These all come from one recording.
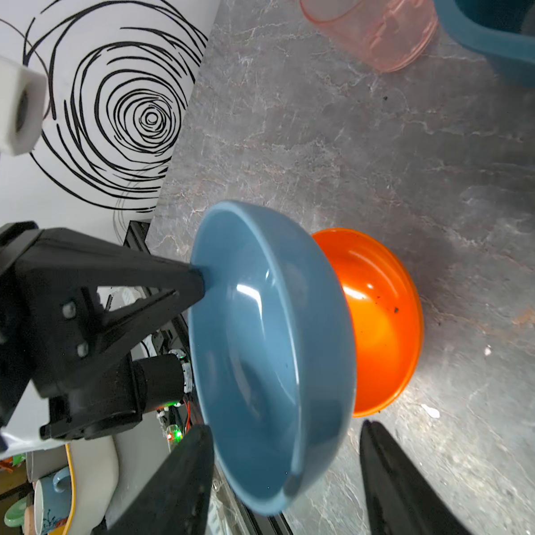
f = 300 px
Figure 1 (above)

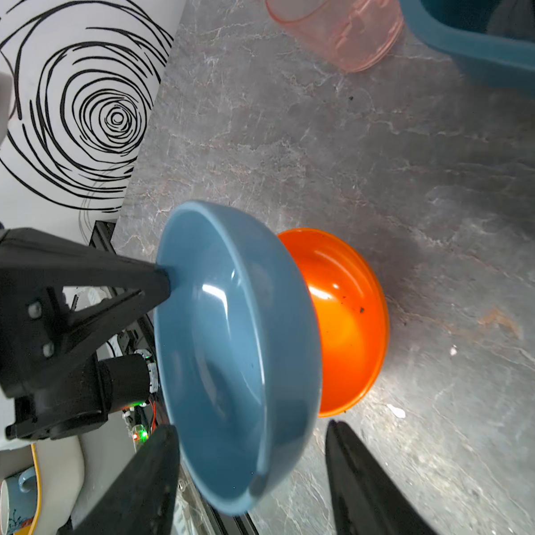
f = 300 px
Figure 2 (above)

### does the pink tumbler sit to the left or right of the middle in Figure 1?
Right

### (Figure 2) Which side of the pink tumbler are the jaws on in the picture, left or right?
Left

